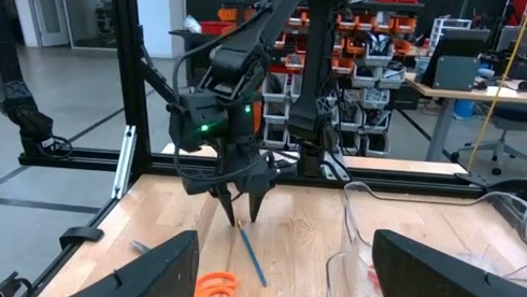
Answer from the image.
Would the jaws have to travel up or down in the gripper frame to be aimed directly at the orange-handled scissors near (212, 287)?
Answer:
Down.
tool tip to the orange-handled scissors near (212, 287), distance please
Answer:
About 37.1 centimetres.
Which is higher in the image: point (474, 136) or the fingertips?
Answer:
Point (474, 136).
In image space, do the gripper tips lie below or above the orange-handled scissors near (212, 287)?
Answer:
Above.
